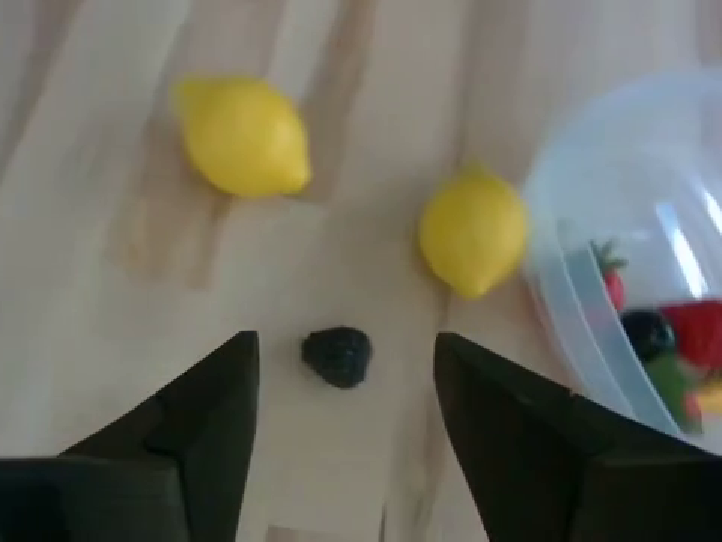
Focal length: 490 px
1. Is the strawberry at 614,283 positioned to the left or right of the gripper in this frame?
Right
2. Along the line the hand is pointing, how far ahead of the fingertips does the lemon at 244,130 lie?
8.7 centimetres
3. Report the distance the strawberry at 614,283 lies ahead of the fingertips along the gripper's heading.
9.1 centimetres
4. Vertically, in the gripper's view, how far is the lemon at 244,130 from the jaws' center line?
Up 4.0 centimetres
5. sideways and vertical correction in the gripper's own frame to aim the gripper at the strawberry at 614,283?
Right 11.4 centimetres, then down 2.1 centimetres
